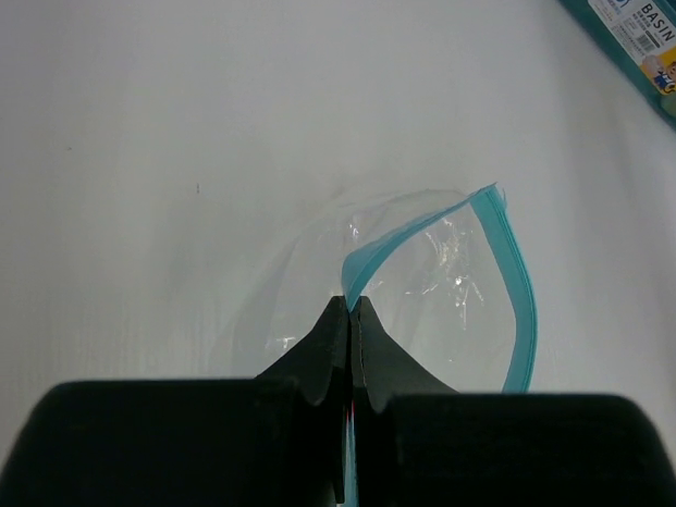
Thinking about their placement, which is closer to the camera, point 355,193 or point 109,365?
point 109,365

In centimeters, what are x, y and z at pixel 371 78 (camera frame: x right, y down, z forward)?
(2.8, -14.7, 35.5)

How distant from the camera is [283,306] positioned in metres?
0.304

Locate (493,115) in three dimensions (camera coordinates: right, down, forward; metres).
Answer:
(0.141, -0.125, 0.381)

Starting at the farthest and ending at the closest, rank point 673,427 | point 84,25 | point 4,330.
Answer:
point 673,427 > point 84,25 > point 4,330

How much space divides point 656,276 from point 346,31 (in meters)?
0.369

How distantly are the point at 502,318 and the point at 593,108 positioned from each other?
0.793 feet

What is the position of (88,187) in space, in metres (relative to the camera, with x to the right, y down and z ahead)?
(-0.166, -0.044, 0.284)

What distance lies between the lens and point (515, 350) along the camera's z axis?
0.343 m

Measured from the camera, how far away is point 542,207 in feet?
1.236

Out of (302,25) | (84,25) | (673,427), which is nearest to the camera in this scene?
(84,25)

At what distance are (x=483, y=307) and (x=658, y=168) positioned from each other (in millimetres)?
260

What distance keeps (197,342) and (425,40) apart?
12.46 inches

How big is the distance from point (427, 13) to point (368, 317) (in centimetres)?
36.1

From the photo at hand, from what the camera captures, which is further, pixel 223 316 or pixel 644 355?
pixel 644 355

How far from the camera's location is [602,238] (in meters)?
0.388

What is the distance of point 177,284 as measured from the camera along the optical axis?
288mm

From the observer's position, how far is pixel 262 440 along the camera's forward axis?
0.033m

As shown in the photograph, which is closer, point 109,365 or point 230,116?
point 109,365

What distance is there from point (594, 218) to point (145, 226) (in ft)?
1.263

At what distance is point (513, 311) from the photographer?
0.351 metres

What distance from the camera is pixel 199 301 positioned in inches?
11.41

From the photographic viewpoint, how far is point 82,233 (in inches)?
10.97
